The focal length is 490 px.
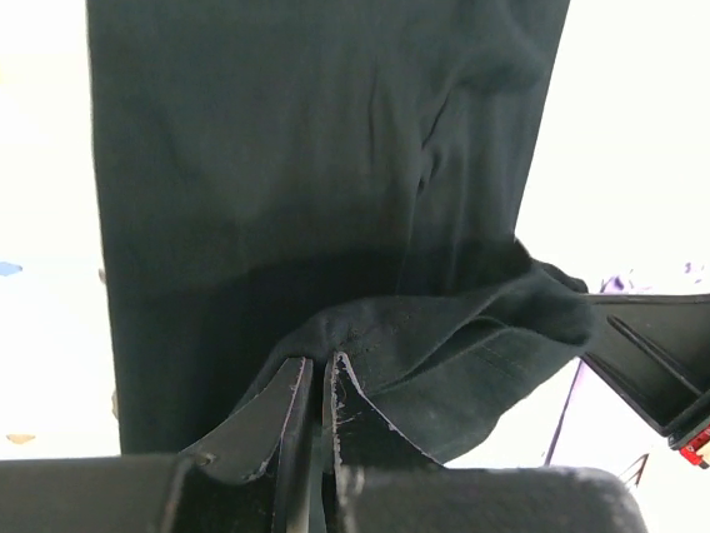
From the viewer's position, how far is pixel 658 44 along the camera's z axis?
0.348 metres

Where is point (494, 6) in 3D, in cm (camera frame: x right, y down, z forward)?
(6.5, -12.1, 23.0)

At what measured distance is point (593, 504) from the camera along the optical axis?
3.2 centimetres

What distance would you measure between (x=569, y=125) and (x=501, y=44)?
9.9 centimetres

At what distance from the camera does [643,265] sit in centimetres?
46.2

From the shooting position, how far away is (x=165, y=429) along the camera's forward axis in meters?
0.195

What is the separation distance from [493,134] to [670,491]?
667 mm

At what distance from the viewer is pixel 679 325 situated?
0.215 meters

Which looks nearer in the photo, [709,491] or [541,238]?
[541,238]

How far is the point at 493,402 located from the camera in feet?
0.811

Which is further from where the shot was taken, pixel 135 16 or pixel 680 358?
pixel 680 358

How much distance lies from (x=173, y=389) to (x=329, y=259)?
0.086 metres

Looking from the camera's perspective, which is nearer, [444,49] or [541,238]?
[444,49]

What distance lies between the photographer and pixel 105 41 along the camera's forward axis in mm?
146

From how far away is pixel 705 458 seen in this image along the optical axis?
0.191 metres

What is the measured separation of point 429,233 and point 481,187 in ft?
0.138

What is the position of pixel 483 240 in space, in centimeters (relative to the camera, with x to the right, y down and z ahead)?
(7.4, -1.5, 28.5)

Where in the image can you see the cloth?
[413, 337]
